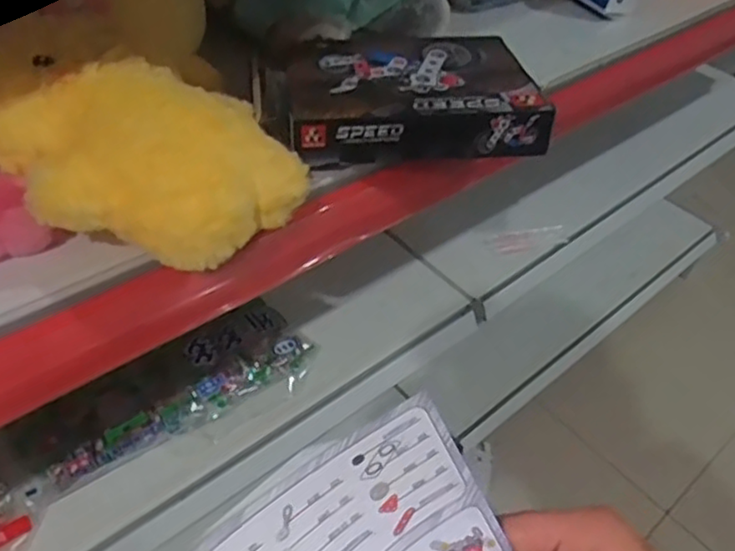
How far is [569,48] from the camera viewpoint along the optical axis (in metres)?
0.752

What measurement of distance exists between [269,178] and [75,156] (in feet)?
0.361

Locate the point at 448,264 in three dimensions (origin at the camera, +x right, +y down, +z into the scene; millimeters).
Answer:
(111, -15, 902)

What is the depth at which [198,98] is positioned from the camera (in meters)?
0.405

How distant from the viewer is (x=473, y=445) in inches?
47.92

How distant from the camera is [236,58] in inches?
24.14

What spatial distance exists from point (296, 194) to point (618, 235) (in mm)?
1057

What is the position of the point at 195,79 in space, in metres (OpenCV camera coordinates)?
(-0.142, -0.162, 0.546)

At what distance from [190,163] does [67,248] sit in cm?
11.7

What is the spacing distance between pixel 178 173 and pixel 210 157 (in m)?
0.022

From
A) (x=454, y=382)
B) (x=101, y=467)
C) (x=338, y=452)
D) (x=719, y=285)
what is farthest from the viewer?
(x=719, y=285)

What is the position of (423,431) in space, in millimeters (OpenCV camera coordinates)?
(22, 60, 255)

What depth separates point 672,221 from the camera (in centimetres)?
156.0

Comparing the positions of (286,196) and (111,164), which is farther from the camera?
(286,196)

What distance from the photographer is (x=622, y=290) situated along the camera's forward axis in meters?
1.344

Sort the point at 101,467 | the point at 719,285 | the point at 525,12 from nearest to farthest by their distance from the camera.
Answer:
the point at 101,467 → the point at 525,12 → the point at 719,285

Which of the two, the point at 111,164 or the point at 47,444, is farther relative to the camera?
the point at 47,444

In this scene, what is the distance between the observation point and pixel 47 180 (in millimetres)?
366

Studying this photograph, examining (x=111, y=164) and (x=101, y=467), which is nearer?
(x=111, y=164)

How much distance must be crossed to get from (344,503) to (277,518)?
2.6cm

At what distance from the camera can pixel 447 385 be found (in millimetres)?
1374

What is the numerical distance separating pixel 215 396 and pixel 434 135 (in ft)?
1.206

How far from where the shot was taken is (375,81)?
521 mm
